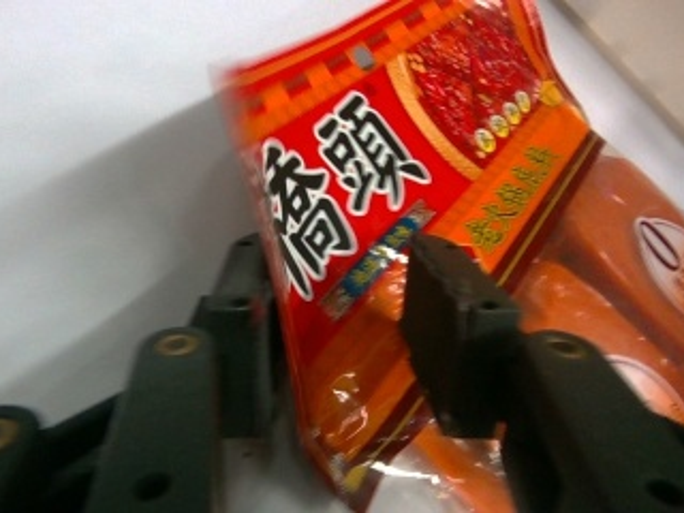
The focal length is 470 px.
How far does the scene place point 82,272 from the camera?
0.093 m

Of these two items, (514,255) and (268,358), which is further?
(514,255)

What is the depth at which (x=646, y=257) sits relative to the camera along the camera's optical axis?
0.475 feet

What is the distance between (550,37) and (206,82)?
0.618 feet

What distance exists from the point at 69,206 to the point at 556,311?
11.9cm

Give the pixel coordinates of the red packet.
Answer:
(402, 169)

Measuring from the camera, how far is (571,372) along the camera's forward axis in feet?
0.211

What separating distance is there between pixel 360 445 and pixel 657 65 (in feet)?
0.804

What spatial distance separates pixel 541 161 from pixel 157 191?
0.116 meters

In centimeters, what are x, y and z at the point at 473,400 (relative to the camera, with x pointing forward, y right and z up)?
(7.7, 2.1, -2.3)

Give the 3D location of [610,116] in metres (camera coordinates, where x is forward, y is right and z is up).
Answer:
(0.232, 0.127, 0.067)

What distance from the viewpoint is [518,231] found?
0.442ft

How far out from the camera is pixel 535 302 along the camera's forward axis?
0.123 m

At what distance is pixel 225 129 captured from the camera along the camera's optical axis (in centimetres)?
12.6

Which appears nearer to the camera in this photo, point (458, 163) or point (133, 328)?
point (133, 328)

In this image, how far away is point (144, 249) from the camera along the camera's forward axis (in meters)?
0.102

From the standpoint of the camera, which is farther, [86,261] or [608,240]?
[608,240]

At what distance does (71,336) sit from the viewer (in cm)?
8.8
